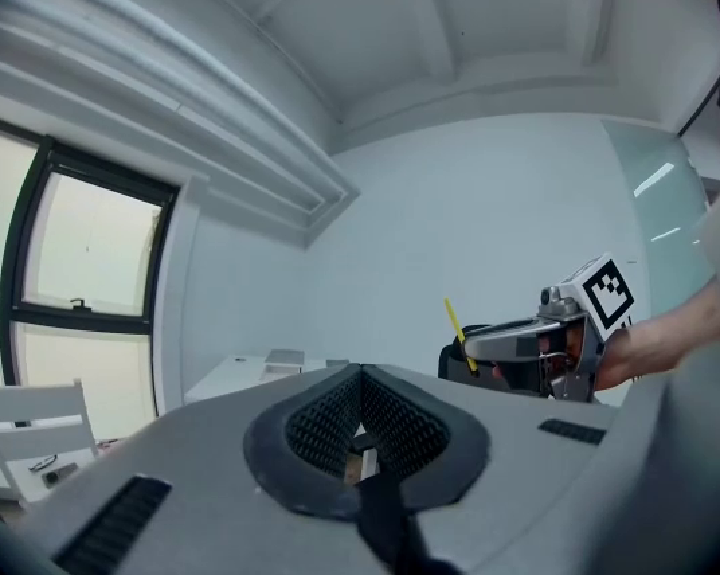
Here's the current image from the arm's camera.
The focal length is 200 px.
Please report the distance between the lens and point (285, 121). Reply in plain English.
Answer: Seen from the camera, point (285, 121) lies at a depth of 79.5 centimeters.
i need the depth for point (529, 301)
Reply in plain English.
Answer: In camera coordinates, point (529, 301) has a depth of 90.7 centimeters.
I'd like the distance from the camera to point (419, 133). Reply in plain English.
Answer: Measured from the camera, point (419, 133) is 129.5 centimeters away.
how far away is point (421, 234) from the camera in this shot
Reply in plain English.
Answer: The z-distance from the camera to point (421, 234) is 123.9 centimeters.
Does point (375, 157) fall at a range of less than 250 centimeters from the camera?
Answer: Yes
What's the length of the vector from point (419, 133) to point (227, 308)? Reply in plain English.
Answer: Straight-line distance, point (419, 133) to point (227, 308): 188.9 centimeters.
